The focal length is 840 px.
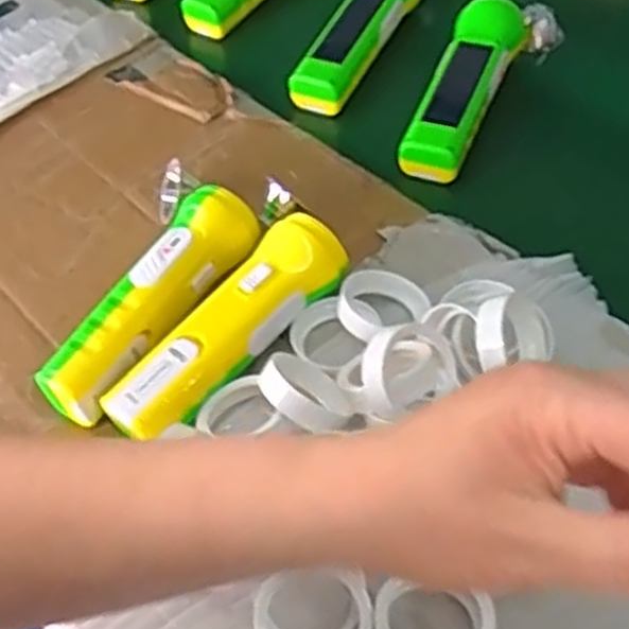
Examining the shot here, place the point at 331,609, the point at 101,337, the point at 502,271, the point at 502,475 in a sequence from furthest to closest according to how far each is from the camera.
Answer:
the point at 502,271 → the point at 101,337 → the point at 331,609 → the point at 502,475

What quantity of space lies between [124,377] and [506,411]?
0.891 ft

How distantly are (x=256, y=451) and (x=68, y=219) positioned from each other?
13.54 inches

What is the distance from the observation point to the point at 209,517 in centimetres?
26.9

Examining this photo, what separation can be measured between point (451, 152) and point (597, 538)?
1.225 feet

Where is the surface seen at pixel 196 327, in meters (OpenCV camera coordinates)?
(-0.066, 0.007, 0.470)

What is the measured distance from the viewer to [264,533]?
10.26 inches

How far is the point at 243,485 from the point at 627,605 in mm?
213

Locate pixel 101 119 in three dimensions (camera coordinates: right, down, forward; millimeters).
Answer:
(-162, -148, 645)

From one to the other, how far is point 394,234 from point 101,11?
1.159 feet

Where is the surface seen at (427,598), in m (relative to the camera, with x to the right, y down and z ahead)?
(0.054, 0.134, 0.390)

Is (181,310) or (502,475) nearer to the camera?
(502,475)

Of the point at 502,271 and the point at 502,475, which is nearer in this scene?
the point at 502,475

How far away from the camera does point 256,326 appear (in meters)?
0.47

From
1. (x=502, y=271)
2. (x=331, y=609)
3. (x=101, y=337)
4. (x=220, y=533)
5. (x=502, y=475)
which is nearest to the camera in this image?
(x=502, y=475)

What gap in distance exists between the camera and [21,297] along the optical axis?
0.54 meters

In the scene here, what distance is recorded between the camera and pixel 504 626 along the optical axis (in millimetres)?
383

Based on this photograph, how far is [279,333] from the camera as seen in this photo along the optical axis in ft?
1.58

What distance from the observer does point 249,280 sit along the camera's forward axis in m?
0.48

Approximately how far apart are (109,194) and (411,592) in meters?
0.35

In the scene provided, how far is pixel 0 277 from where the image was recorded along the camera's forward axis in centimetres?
54.9

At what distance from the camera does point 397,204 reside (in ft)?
1.83

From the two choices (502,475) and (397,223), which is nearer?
(502,475)
